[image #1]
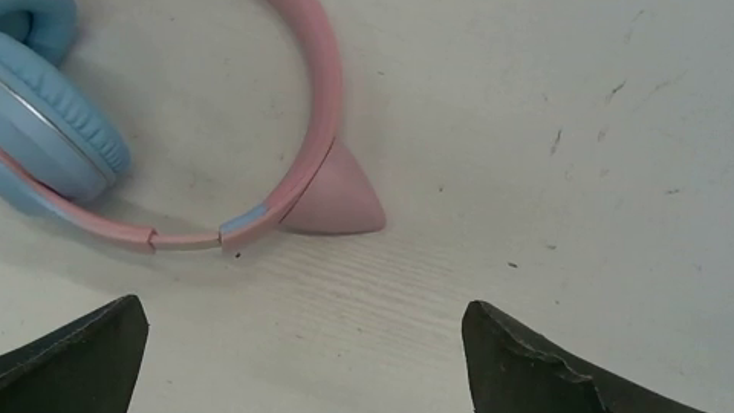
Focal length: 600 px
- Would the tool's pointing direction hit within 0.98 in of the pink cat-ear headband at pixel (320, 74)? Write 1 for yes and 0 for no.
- 0
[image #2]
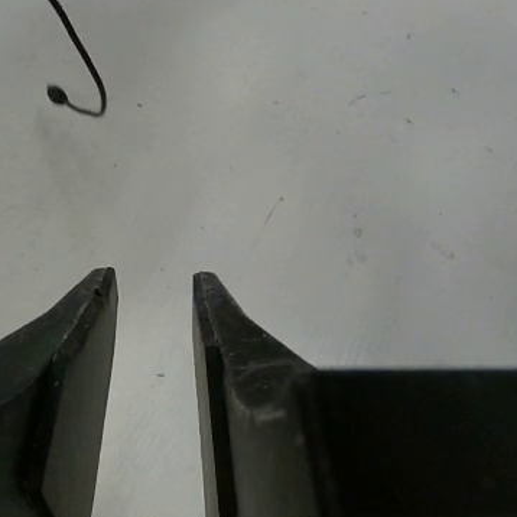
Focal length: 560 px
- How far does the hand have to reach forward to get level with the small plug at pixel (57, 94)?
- 7.6 in
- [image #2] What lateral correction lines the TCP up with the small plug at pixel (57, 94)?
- Left 2.7 in
